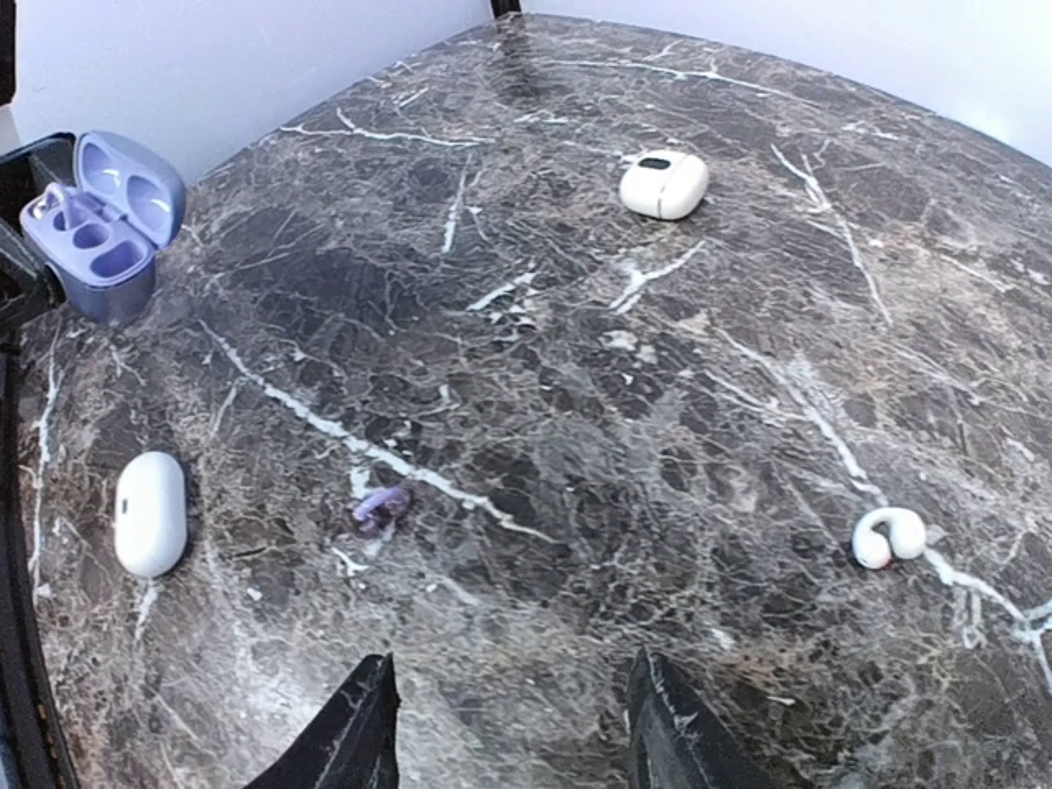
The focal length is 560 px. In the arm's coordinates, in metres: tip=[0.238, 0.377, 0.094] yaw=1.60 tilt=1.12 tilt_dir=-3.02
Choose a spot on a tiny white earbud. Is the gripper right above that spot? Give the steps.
Tiny white earbud: at (908, 535)
Spot straight below the gripper: (562, 721)
Offset right in the picture ≈ 0.125 m
Offset up in the picture ≈ 0.043 m
Picture right, in the arm's axes = (cos(yaw), sin(yaw)) = (cos(1.60), sin(1.60)) = (-0.029, 1.000)
Picture up, in the arm's axes = (-sin(yaw), cos(yaw)) = (-1.000, -0.029)
Move = offset right * picture right + offset up * picture up = 0.125 * (-0.029, 1.000) + 0.043 * (-1.000, -0.029) = (-0.047, 0.124) m
Target = tip + move = (0.238, 0.377) + (-0.047, 0.124) = (0.191, 0.501) m
Distance to move = sqrt((-0.047)^2 + 0.124^2) = 0.133 m
Lined up (within 0.02 m)? 0.133 >= 0.02, so no
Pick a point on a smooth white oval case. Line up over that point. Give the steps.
Smooth white oval case: at (152, 533)
Spot straight below the gripper: (562, 721)
Offset right in the picture ≈ -0.177 m
Offset up in the picture ≈ 0.066 m
Picture right, in the arm's axes = (cos(yaw), sin(yaw)) = (cos(1.60), sin(1.60)) = (-0.029, 1.000)
Picture up, in the arm's axes = (-sin(yaw), cos(yaw)) = (-1.000, -0.029)
Move = offset right * picture right + offset up * picture up = -0.177 * (-0.029, 1.000) + 0.066 * (-1.000, -0.029) = (-0.061, -0.179) m
Target = tip + move = (0.238, 0.377) + (-0.061, -0.179) = (0.177, 0.198) m
Distance to move = sqrt((-0.061)^2 + (-0.179)^2) = 0.189 m
Lined up before moving (within 0.02 m)? 0.189 >= 0.02, so no
